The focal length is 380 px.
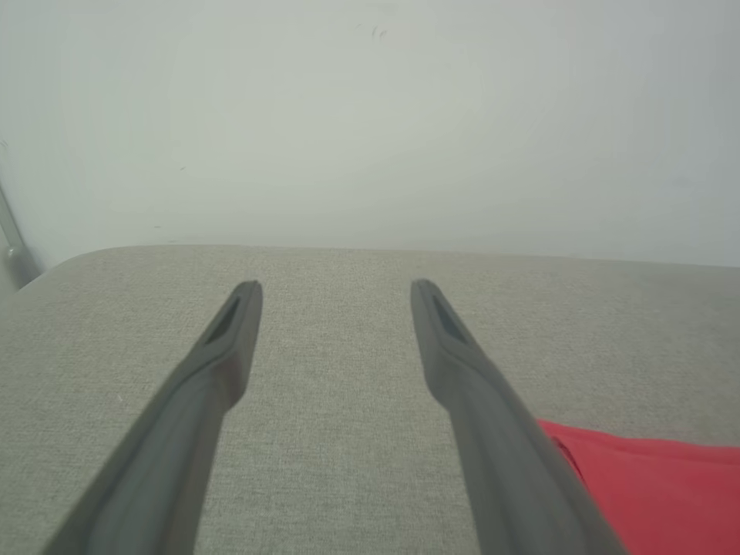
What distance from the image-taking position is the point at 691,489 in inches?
8.54

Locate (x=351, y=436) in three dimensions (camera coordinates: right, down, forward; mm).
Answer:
(-12, 102, 248)

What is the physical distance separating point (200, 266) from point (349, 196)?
304mm

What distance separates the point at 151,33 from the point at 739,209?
102.4 cm

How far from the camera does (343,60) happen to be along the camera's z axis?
21.33 inches

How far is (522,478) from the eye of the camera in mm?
59

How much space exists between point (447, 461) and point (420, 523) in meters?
0.042

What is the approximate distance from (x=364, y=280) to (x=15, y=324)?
0.336 meters

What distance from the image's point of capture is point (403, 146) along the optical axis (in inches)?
24.14

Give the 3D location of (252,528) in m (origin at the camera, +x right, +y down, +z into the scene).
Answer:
(-0.062, 0.132, 0.198)

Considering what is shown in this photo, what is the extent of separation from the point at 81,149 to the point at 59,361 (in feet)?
1.596

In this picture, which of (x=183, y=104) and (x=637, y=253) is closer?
(x=183, y=104)

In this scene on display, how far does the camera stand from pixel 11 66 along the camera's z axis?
1.710 ft

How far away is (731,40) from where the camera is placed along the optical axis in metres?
0.544

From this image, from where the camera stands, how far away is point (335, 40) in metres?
0.527

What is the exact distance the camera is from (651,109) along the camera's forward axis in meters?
0.594

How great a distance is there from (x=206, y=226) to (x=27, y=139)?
0.321 metres

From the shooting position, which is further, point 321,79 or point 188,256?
point 321,79

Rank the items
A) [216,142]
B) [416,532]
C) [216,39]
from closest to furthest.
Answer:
[416,532] < [216,39] < [216,142]

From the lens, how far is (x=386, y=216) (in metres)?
0.678

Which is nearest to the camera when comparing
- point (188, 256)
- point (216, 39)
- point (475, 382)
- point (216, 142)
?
point (475, 382)

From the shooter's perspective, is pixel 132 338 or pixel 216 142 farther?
pixel 216 142

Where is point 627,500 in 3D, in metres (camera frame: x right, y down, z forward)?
(0.138, 0.120, 0.209)
